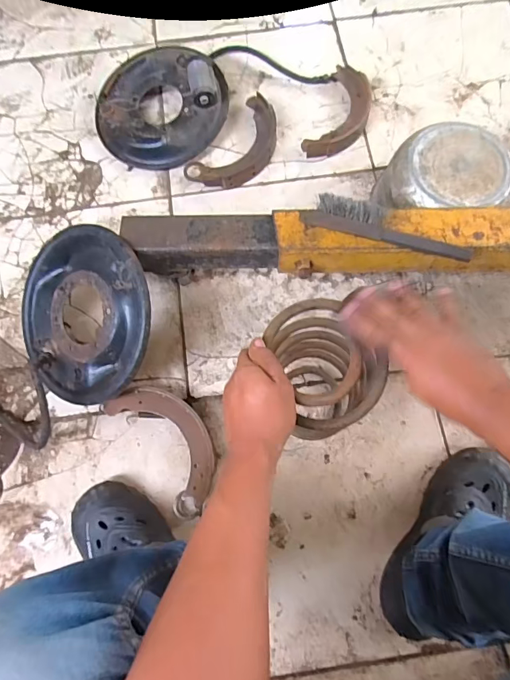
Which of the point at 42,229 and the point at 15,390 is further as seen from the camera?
the point at 42,229

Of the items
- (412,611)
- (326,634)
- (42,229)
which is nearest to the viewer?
(412,611)

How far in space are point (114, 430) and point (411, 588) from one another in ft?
1.601

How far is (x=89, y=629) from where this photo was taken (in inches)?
10.66

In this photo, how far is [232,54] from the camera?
931mm

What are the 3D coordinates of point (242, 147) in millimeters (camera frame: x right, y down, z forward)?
(-25, -383, 857)

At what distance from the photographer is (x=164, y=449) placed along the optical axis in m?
0.697

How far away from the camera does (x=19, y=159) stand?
2.841 ft

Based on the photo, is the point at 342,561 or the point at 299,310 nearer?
the point at 299,310

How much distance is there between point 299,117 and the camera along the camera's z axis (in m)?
0.876

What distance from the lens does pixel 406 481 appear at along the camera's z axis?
0.680 m

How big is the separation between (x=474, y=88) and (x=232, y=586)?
101.8 centimetres

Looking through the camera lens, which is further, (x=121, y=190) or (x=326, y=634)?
(x=121, y=190)

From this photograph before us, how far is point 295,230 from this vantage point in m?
0.618

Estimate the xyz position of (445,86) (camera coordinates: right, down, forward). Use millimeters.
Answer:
(388, -516, 877)

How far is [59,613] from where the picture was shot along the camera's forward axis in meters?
0.284

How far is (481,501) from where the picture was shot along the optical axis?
23.84 inches

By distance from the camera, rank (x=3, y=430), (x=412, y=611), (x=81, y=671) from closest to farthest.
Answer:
1. (x=81, y=671)
2. (x=412, y=611)
3. (x=3, y=430)

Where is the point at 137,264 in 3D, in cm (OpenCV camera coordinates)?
(-16.4, -10.6, 60.2)

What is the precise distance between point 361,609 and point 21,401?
0.632m

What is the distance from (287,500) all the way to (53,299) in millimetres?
487

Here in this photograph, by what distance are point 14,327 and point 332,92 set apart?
770 mm

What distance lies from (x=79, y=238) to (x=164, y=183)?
0.253 m
